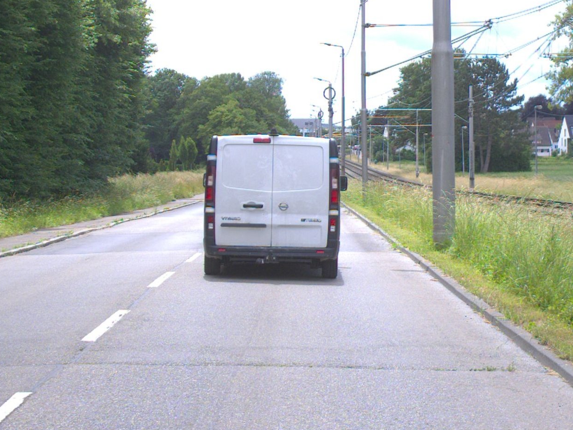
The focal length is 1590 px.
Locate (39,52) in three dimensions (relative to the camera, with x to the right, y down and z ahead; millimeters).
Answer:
(-7534, -4925, 48462)

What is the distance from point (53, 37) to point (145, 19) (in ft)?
37.4

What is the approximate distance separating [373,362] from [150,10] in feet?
176

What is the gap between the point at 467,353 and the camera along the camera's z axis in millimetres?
13524

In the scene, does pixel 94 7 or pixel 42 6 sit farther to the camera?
pixel 94 7

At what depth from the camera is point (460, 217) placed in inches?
1121

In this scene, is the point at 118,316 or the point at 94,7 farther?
the point at 94,7

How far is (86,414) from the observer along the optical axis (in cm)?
980

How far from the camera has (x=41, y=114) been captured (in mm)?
52953

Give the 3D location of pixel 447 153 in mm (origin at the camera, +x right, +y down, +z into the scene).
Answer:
(2889, -1090, 28547)

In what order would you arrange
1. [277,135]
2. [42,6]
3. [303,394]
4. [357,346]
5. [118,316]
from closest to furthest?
[303,394] → [357,346] → [118,316] → [277,135] → [42,6]

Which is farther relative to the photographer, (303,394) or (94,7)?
(94,7)

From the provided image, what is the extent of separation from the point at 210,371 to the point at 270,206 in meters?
8.75

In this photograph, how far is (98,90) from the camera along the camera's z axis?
62299 mm

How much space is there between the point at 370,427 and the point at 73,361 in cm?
386

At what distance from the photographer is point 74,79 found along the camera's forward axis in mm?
56027

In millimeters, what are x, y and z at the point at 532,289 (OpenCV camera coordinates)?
(2779, 830, 17929)

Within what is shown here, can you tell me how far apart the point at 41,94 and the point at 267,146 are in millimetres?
34752

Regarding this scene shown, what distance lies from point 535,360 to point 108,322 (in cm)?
436

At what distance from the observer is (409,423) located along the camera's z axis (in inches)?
379

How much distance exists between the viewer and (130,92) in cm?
6990

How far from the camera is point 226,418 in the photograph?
9.68 m

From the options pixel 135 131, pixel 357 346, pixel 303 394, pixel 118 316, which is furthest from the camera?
pixel 135 131
